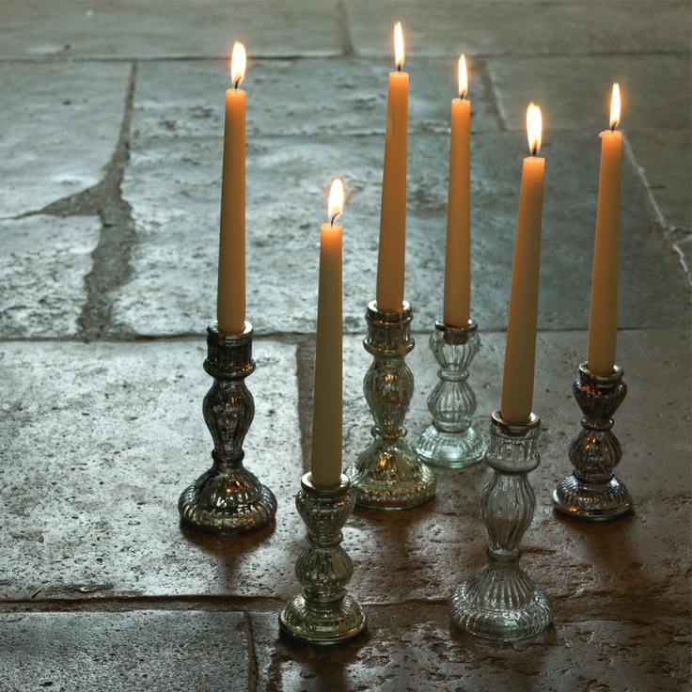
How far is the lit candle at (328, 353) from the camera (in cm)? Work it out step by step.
Endpoints: (337, 178), (326, 489)
Physical size ≈ 24.0 cm
Size in pixels = √((337 − 326)² + (489 − 178)²) = 311 px
Focal length ≈ 2890 px
Distance = focal length × physical size ÷ size in pixels = 2890 × 24.0 ÷ 311 = 223.0 cm
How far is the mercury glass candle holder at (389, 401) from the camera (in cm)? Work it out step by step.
Endpoints: (368, 303), (396, 510)
Physical size ≈ 17.9 cm
Size in pixels = √((396 − 368)² + (510 − 303)²) = 209 px
Distance = focal length × physical size ÷ size in pixels = 2890 × 17.9 ÷ 209 = 247.5 cm
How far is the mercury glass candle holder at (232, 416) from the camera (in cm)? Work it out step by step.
Endpoints: (215, 322), (215, 533)
Physical size ≈ 17.8 cm
Size in pixels = 533 − 322 = 211 px
Distance = focal length × physical size ÷ size in pixels = 2890 × 17.8 ÷ 211 = 243.8 cm
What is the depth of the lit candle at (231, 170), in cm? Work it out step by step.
Endpoints: (233, 47), (231, 335)
Physical size ≈ 23.7 cm
Size in pixels = √((233 − 231)² + (335 − 47)²) = 288 px
Distance = focal length × physical size ÷ size in pixels = 2890 × 23.7 ÷ 288 = 237.8 cm
